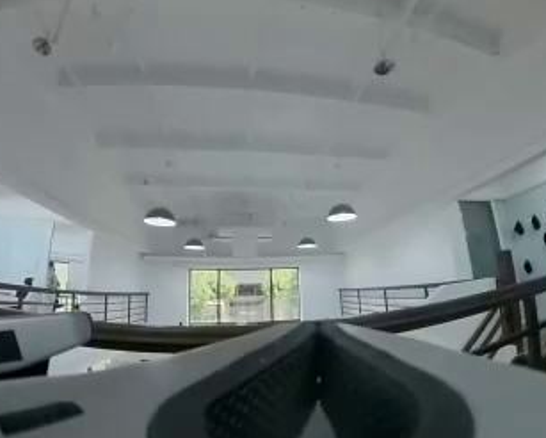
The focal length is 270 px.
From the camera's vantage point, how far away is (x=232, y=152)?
486.5cm

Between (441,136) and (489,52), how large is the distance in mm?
1465

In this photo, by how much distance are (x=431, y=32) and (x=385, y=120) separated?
1.87 metres

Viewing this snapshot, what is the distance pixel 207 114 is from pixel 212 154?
3.489 ft

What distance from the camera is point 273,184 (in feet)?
18.97

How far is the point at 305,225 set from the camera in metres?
7.69

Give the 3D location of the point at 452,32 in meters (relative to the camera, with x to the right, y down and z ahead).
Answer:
(1.882, -1.995, 2.059)

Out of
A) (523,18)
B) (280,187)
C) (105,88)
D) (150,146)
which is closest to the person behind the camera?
(523,18)

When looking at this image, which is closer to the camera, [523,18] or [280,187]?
[523,18]

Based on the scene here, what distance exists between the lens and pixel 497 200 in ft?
13.01

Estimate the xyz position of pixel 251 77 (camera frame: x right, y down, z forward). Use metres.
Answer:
(-0.318, -1.819, 3.206)

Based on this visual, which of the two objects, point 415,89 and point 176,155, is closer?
point 415,89

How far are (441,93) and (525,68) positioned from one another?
1.34 meters

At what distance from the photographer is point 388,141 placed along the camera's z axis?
14.799ft

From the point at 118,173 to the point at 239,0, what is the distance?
4533 millimetres

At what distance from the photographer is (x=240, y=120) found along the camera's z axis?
4.07 meters

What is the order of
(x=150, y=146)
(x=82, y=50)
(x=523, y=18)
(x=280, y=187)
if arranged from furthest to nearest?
(x=280, y=187) → (x=150, y=146) → (x=82, y=50) → (x=523, y=18)

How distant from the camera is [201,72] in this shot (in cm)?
314.3

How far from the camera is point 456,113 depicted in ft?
10.06

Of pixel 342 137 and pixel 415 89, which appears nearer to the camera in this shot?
pixel 415 89

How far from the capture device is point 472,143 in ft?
9.46

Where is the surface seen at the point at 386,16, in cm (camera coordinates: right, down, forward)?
(104.6, -195.0, 200.0)

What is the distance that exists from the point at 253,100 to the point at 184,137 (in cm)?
154.8
